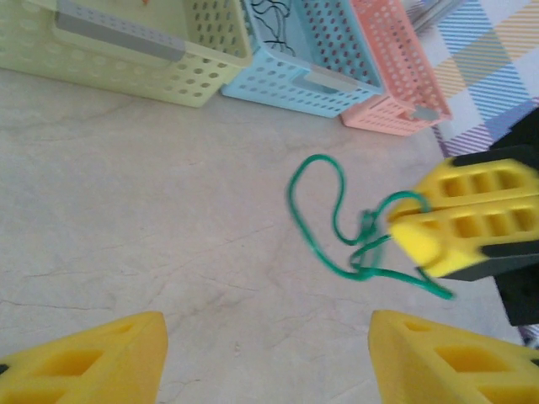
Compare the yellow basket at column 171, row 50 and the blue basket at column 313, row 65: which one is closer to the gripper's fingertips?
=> The yellow basket
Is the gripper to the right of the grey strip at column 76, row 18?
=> Yep
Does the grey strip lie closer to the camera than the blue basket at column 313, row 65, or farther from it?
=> Closer
